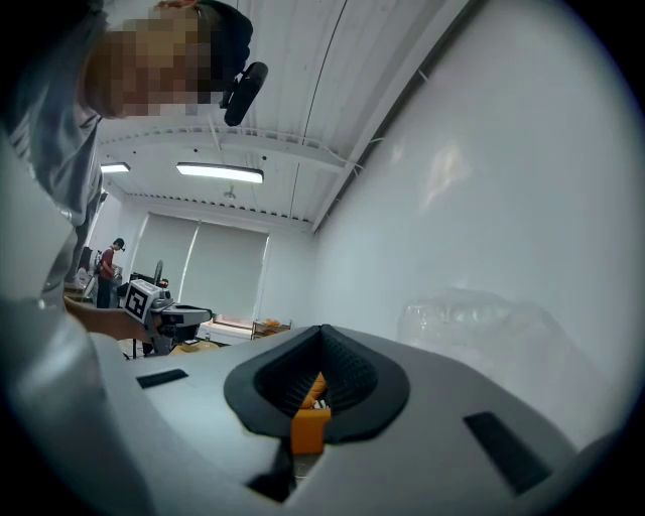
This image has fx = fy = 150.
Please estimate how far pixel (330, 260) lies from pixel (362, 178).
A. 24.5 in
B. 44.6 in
B.
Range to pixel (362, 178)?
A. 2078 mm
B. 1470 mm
B.
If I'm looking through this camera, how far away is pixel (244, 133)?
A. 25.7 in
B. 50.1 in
B.
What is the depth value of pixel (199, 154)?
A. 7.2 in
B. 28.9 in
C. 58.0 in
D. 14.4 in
C.
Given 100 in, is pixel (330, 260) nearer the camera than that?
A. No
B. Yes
B.
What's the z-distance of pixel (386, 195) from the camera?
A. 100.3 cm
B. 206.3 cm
A.
